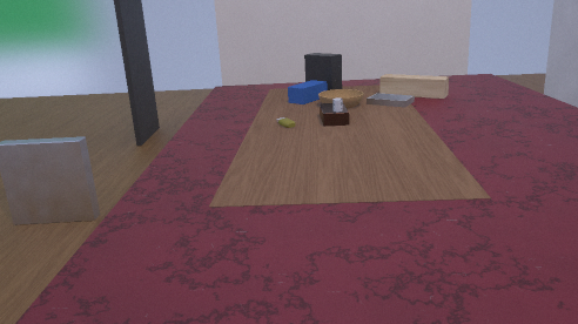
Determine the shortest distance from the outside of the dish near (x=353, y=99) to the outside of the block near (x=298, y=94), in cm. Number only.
2.3
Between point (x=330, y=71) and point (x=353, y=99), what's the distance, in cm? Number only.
12.9
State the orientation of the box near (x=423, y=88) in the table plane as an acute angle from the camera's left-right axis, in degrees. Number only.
31
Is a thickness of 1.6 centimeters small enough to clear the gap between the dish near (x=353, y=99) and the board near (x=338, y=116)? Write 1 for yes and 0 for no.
1
